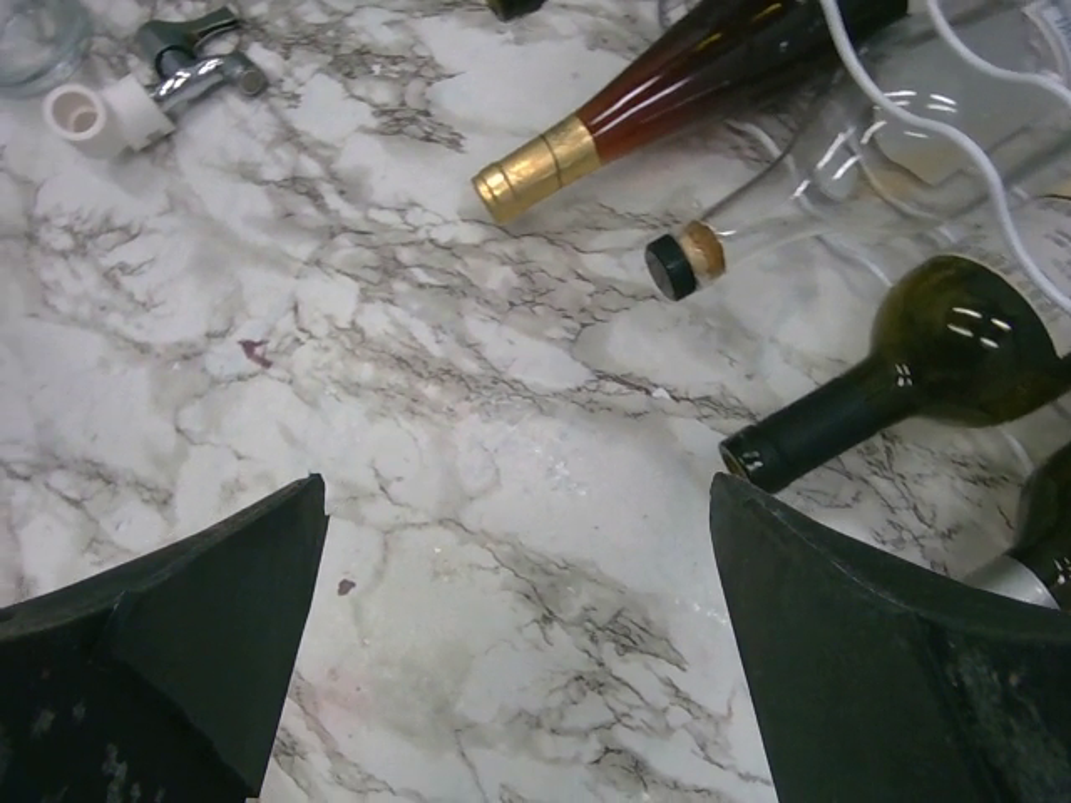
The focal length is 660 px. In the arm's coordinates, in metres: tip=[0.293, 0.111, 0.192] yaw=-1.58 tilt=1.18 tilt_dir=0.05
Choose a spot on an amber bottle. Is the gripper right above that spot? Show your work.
Amber bottle: pixel (730, 51)
Where the gripper would land: (588, 558)
Gap right in the picture ~ 0.084 m
Gap up in the picture ~ 0.228 m
Picture right, in the arm's axes = (cos(yaw), sin(yaw)) = (cos(-1.58), sin(-1.58)) = (-0.009, -1.000)
Picture up, in the arm's axes = (-sin(yaw), cos(yaw)) = (1.000, -0.009)
Move = gap right * picture right + gap up * picture up = 0.084 * (-0.009, -1.000) + 0.228 * (1.000, -0.009) = (0.227, -0.086) m
Goal = tip + move = (0.293, 0.111) + (0.227, -0.086) = (0.520, 0.025) m
Distance to move = sqrt(0.227**2 + (-0.086)**2) = 0.243 m
Lined up (within 0.02 m)? 0.243 >= 0.02, so no
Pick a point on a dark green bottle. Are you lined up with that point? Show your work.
Dark green bottle: pixel (968, 342)
Where the gripper would land: (588, 558)
Gap right in the picture ~ 0.156 m
Gap up in the picture ~ 0.069 m
Picture right, in the arm's axes = (cos(yaw), sin(yaw)) = (cos(-1.58), sin(-1.58)) = (-0.009, -1.000)
Picture up, in the arm's axes = (-sin(yaw), cos(yaw)) = (1.000, -0.009)
Move = gap right * picture right + gap up * picture up = 0.156 * (-0.009, -1.000) + 0.069 * (1.000, -0.009) = (0.068, -0.157) m
Goal = tip + move = (0.293, 0.111) + (0.068, -0.157) = (0.361, -0.046) m
Distance to move = sqrt(0.068**2 + (-0.157)**2) = 0.171 m
Lined up (within 0.02 m)? 0.171 >= 0.02, so no
